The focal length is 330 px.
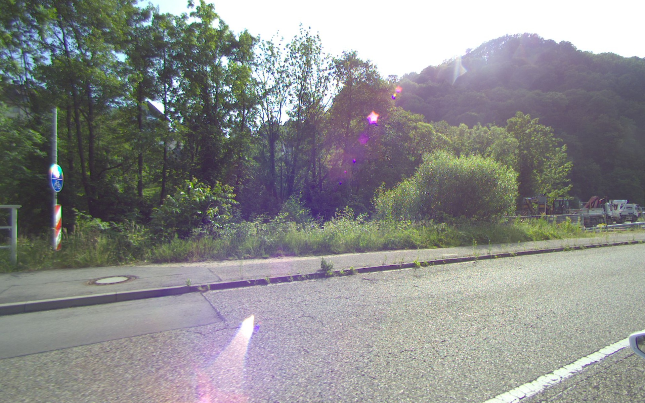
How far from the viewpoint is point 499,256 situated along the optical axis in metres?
9.41

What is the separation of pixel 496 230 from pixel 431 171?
4.38m

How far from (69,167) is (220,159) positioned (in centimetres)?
759

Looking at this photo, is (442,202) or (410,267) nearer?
(410,267)

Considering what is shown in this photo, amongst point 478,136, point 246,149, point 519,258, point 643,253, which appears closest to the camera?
point 519,258

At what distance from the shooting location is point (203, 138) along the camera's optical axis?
18.0 meters

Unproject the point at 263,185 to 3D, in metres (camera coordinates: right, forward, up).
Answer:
(-4.06, 21.85, 1.16)

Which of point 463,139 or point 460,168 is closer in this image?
point 460,168

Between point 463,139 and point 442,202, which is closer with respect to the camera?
point 442,202

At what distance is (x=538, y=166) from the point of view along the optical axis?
47598 mm

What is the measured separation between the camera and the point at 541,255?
31.7 ft

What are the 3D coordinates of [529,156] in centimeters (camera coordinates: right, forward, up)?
(2770, 4474, 621)

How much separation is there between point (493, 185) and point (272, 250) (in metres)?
11.7

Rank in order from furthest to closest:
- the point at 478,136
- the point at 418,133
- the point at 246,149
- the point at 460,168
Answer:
the point at 478,136
the point at 418,133
the point at 246,149
the point at 460,168

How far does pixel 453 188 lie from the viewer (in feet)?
51.3

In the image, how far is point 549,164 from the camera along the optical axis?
2005 inches

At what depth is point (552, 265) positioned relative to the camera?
816cm

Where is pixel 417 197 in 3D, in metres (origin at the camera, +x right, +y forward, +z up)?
(4.02, 14.39, 0.26)

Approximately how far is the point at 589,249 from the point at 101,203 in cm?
1967

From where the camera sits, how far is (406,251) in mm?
9113

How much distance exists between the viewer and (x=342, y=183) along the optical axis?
68.9 feet

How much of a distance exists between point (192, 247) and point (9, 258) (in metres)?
3.70

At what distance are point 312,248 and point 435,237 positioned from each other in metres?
4.54
